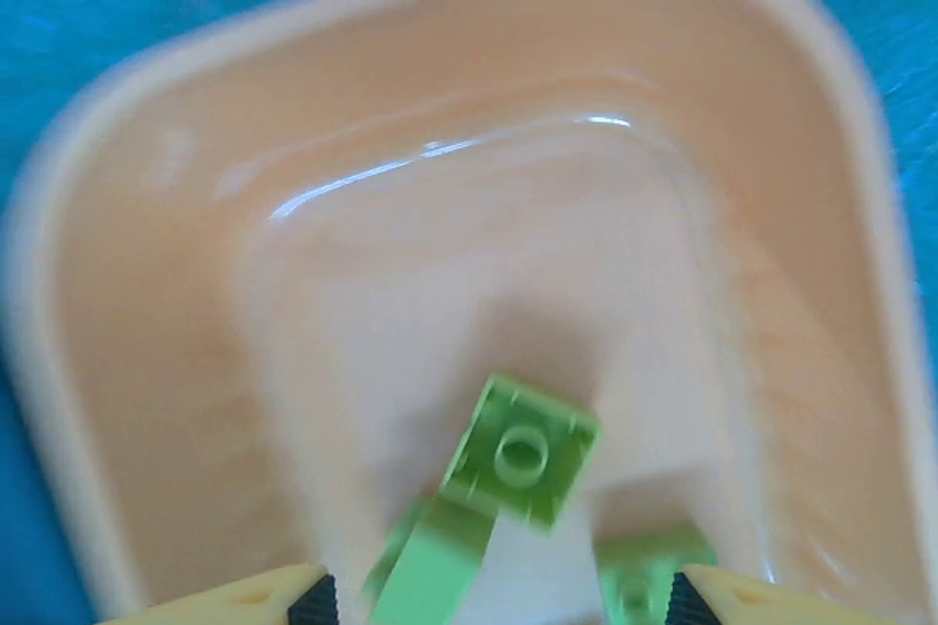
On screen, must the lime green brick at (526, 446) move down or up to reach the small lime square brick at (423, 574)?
down
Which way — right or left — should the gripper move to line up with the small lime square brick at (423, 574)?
left
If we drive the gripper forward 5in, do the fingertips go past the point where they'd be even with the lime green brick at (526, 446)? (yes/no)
yes
